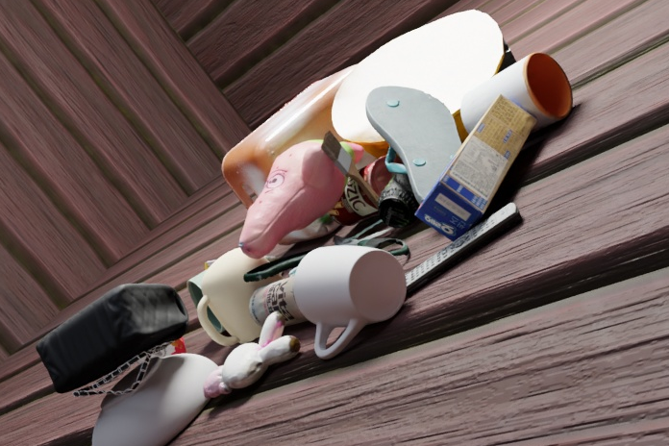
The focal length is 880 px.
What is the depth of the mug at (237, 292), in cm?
110.4
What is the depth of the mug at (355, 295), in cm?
84.9
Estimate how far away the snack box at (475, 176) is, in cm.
93.4
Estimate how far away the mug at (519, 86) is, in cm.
104.0
